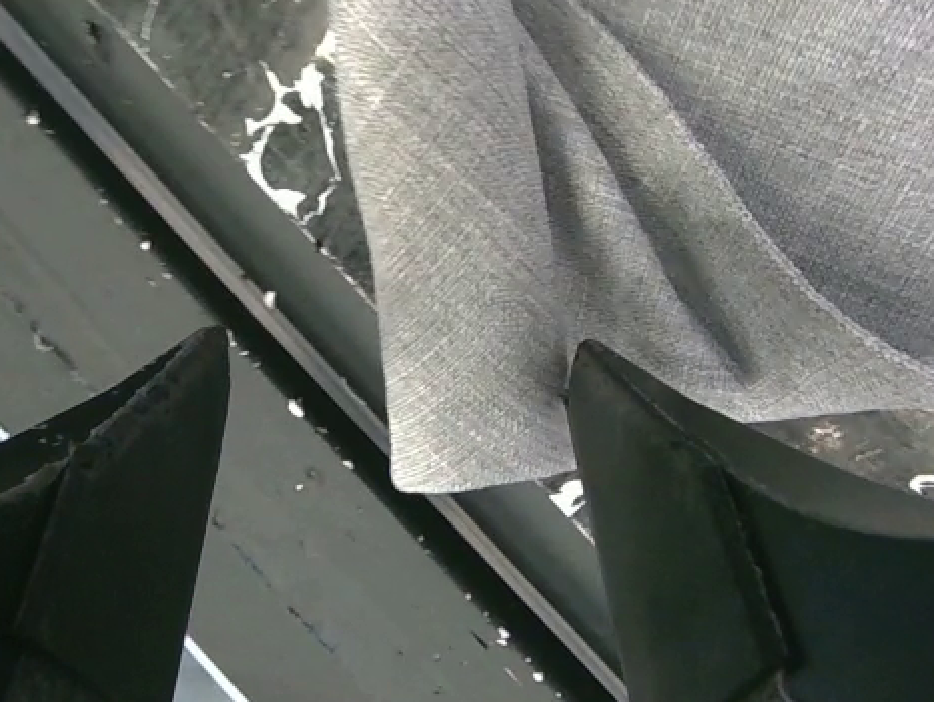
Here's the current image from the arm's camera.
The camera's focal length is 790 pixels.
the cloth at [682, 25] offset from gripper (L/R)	right by 5.3 centimeters
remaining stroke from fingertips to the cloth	4.1 centimeters
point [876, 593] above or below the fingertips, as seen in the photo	below
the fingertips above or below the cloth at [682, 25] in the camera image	below
